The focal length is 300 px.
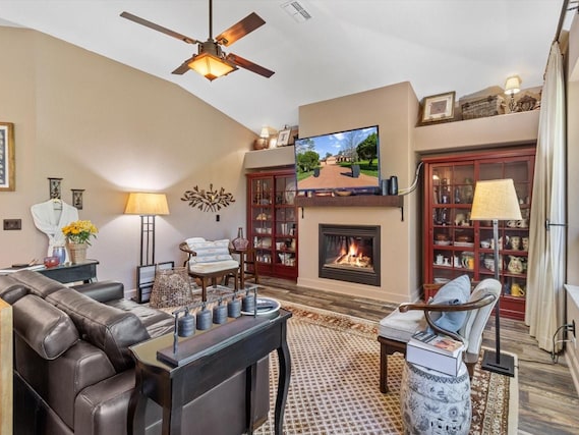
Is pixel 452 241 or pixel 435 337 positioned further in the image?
pixel 452 241

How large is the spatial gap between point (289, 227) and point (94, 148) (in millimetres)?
3221

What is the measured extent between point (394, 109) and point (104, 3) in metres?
3.55

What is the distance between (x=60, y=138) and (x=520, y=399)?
5.31m

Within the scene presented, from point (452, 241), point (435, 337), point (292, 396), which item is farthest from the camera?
point (452, 241)

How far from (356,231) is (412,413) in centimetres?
294

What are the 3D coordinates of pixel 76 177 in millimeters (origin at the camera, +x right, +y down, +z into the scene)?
(-2729, -512, 4030)

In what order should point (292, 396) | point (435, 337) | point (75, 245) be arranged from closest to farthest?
point (435, 337), point (292, 396), point (75, 245)

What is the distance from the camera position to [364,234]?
4.38m

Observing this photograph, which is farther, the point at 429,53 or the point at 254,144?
the point at 254,144

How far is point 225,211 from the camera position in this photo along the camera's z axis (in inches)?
228

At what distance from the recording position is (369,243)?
446 centimetres

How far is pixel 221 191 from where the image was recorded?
5.68 m

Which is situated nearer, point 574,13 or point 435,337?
point 435,337

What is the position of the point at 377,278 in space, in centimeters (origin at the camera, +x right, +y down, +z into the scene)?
(125, 87, 425)

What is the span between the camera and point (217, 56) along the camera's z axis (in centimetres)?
254

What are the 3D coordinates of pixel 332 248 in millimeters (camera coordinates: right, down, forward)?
(697, 490, 4849)

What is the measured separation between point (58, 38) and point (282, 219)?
400 cm

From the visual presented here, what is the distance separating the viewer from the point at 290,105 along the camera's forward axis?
5.00 metres

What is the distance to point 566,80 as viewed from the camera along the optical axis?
261 centimetres

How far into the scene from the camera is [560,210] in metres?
2.58

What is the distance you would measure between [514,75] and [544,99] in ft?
2.88

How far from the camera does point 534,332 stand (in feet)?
9.50
